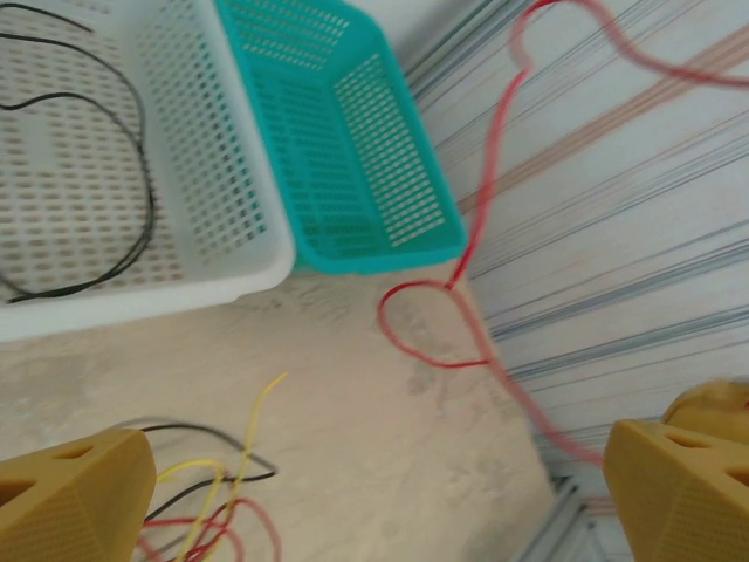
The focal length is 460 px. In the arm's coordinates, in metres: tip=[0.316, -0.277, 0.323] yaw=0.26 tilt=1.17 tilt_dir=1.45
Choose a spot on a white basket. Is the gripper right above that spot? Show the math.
White basket: at (71, 184)
Where the gripper would land: (47, 522)
Error right in the picture ≈ -0.068 m (measured parallel to the ground, though from here the point appears right of the landing spot)
Error up in the picture ≈ 0.234 m
Picture right, in the arm's axes = (cos(yaw), sin(yaw)) = (cos(0.26), sin(0.26)) = (0.966, 0.257)
Picture up, in the arm's axes = (-sin(yaw), cos(yaw)) = (-0.257, 0.966)
Move = error right × picture right + error up × picture up = -0.068 × (0.966, 0.257) + 0.234 × (-0.257, 0.966) = (-0.126, 0.209) m
Target = tip + move = (0.316, -0.277) + (-0.126, 0.209) = (0.190, -0.068) m
Length of the move = √((-0.126)² + 0.209²) = 0.244 m
Lined up (within 0.02 m)? 0.244 ≥ 0.02, so no
